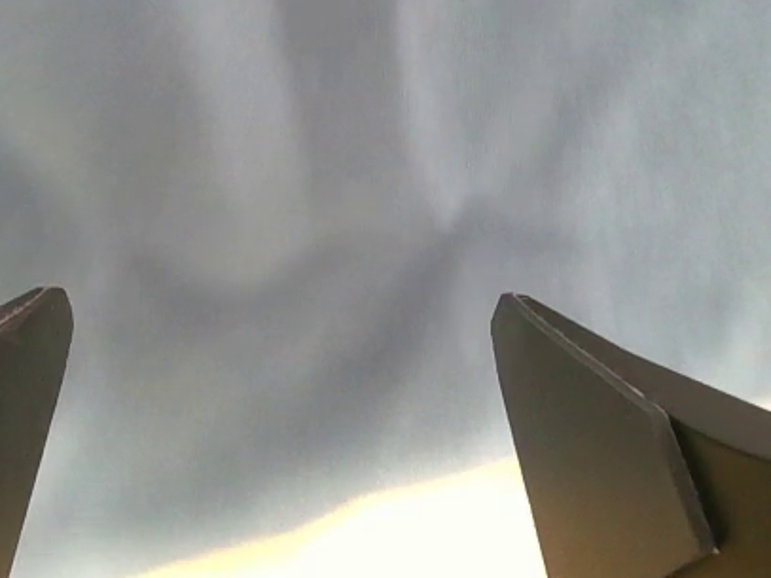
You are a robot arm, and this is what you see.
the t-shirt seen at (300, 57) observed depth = 18.0 centimetres
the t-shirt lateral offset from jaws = right 0.5 centimetres
